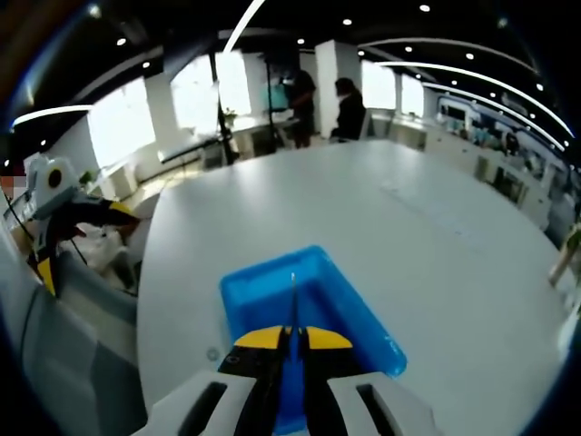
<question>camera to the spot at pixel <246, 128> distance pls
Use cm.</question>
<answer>177.3 cm</answer>
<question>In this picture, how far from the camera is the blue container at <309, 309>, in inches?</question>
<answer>8.6 in</answer>
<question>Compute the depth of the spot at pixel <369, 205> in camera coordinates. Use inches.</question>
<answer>15.6 in</answer>
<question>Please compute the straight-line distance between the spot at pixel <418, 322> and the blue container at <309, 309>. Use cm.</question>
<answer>14.2 cm</answer>
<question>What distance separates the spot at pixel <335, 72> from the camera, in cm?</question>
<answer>261.1 cm</answer>
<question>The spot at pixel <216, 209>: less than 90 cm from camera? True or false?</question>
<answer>true</answer>
